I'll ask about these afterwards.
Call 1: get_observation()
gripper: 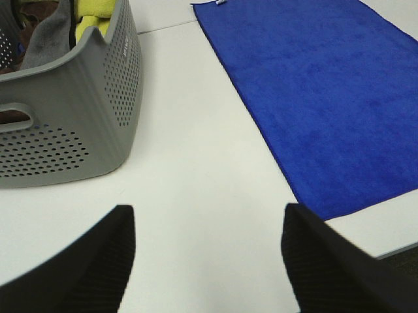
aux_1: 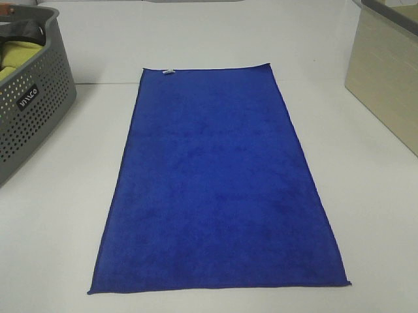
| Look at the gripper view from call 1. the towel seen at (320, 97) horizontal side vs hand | right |
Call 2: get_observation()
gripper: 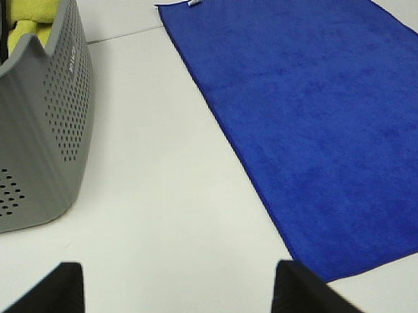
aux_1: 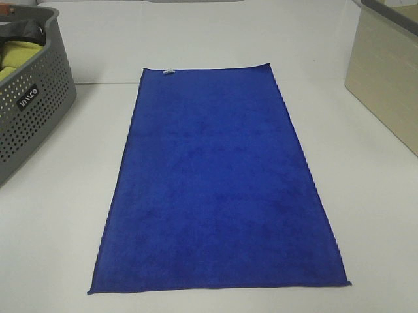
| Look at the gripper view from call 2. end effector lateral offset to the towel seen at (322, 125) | right 18.5 centimeters |
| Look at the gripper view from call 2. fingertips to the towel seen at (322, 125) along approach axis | 40.1 centimeters |
